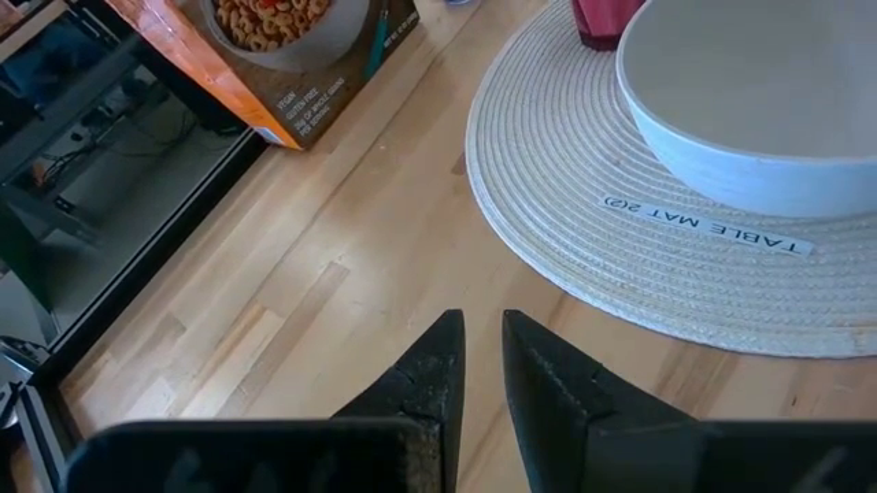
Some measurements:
sideways and up-down end effector shift to the bowl located at (747, 73):
right: 6 inches, then up: 3 inches
fingers to the bowl located at (747, 73) forward along the approach axis:
6 inches
